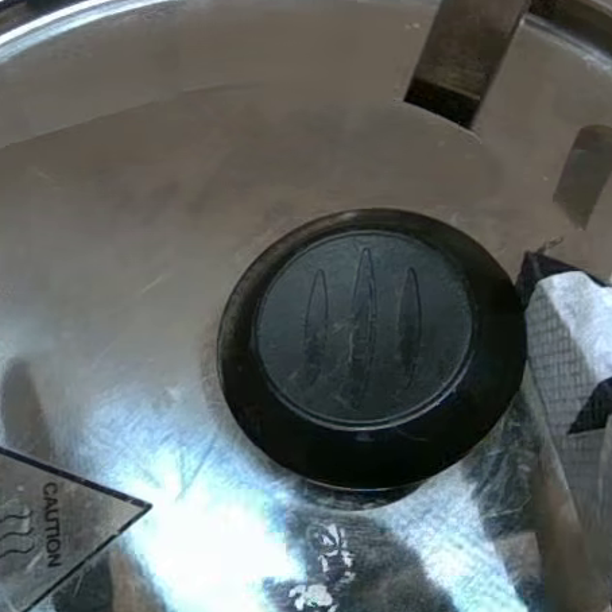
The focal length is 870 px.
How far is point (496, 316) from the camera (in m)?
0.089
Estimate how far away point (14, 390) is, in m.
0.108
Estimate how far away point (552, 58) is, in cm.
15.9
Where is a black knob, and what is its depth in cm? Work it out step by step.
Position in the image: (368, 347)
Edge pixels: (273, 462), (466, 235)
Span in pixels = √((466 − 273)² + (462 − 235)²) = 298 px
Real span ≈ 3.2 cm
Distance from the camera = focal length × real span ÷ span in pixels = 870 × 3.2 ÷ 298 = 9.3 cm
